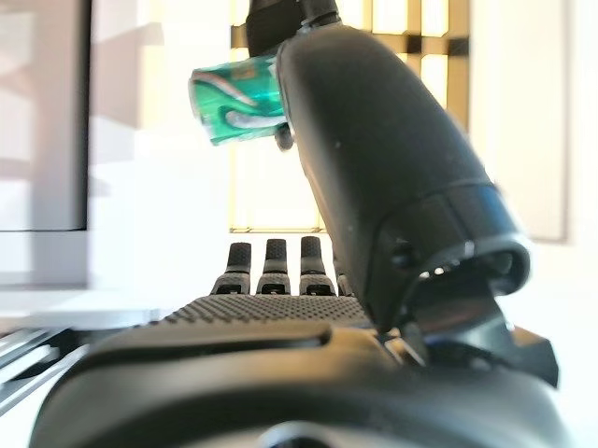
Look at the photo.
| the point at 297,214 depth | 36.4 inches |
| the point at 296,178 depth | 36.3 inches |
| depth to the point at 237,219 | 35.0 inches |
| more remote of the point at 257,90 and the point at 457,357 | the point at 257,90 |
